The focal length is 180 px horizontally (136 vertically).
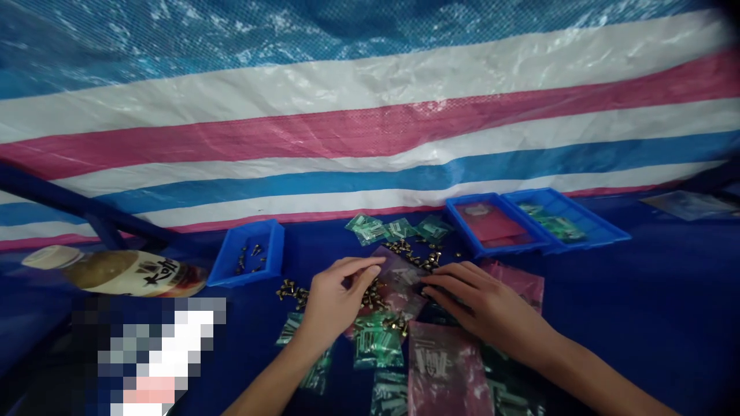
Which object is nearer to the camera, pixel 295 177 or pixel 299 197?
pixel 295 177

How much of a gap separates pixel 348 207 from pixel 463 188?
0.800 ft

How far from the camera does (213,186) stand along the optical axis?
37.1cm

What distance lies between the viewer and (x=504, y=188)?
36.3cm

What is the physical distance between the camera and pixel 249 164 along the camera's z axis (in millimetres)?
304

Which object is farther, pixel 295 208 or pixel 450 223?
pixel 295 208

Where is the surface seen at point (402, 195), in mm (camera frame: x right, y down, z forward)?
(68, -38, 374)

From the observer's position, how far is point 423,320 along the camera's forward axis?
242 millimetres

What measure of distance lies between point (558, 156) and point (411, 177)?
246mm

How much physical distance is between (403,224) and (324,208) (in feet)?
0.590

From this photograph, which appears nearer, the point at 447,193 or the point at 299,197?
the point at 447,193

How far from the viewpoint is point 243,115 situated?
21.5cm

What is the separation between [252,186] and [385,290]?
1.167ft

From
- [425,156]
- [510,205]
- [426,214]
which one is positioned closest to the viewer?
[425,156]

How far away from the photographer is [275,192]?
15.04 inches

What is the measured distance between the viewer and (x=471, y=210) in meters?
0.345

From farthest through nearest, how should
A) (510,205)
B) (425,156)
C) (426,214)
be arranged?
(426,214)
(510,205)
(425,156)

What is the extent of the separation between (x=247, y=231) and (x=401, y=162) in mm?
364

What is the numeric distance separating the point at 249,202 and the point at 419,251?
15.66 inches

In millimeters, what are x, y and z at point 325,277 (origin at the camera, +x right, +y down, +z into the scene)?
(-52, 109, 219)

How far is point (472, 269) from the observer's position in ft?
0.721

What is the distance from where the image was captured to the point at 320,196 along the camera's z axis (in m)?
0.399

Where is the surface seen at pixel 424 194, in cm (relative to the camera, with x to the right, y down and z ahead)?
(10.9, -4.0, 35.8)
